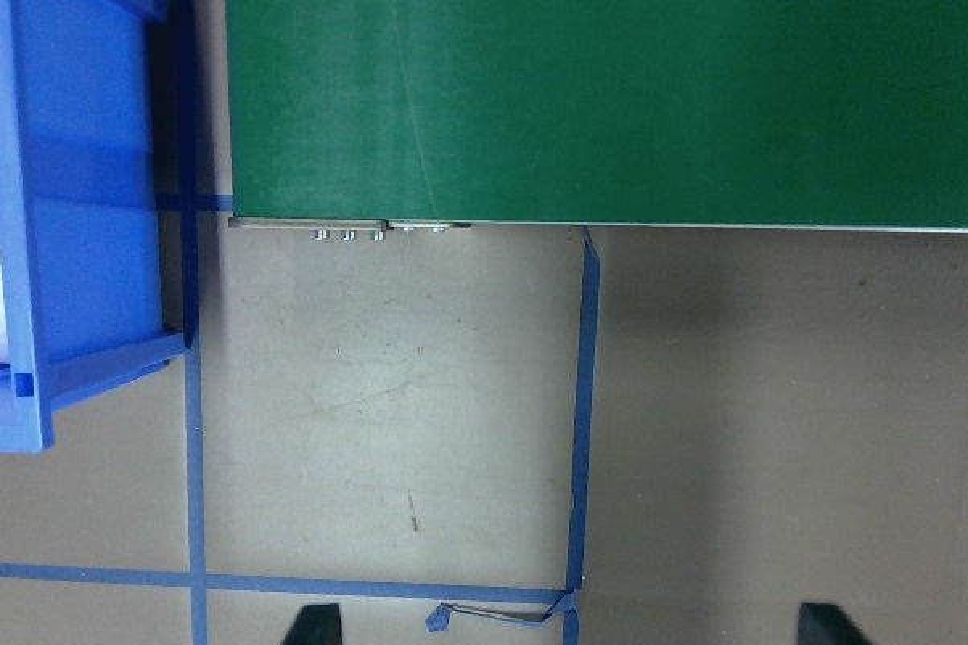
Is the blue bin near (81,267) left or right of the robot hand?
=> left
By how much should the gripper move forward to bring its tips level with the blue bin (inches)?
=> ~8.2 inches
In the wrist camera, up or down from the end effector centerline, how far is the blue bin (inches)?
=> 2.9 inches up
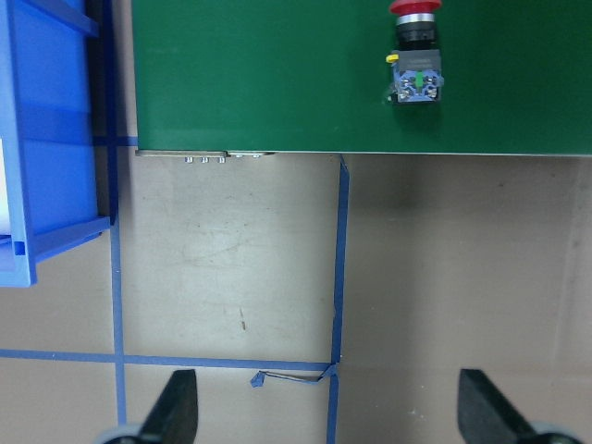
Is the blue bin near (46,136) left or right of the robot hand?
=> left
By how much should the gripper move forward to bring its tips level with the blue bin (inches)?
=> ~8.1 inches
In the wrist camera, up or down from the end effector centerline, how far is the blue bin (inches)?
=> 4.2 inches up
